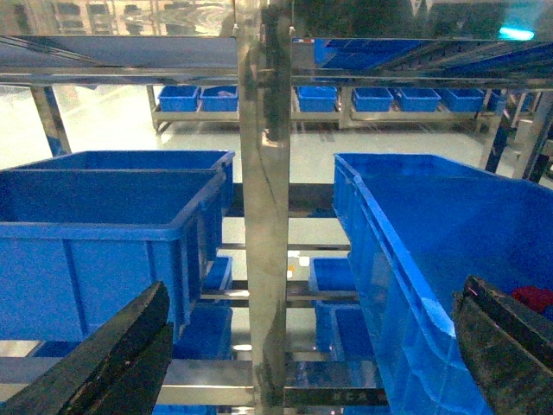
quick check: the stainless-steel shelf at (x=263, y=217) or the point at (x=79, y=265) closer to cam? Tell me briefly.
It's the stainless-steel shelf at (x=263, y=217).
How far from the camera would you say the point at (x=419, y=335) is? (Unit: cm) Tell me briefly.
It's roughly 30.7 centimetres from the lens.
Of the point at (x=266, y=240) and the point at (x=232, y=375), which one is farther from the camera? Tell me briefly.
The more distant is the point at (x=232, y=375).
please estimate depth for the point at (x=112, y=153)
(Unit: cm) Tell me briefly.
Around 106.7 centimetres.
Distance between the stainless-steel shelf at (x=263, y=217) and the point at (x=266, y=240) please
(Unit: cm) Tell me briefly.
2.4 centimetres or so.
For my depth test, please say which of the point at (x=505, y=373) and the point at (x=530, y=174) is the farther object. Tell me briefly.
The point at (x=530, y=174) is further away.
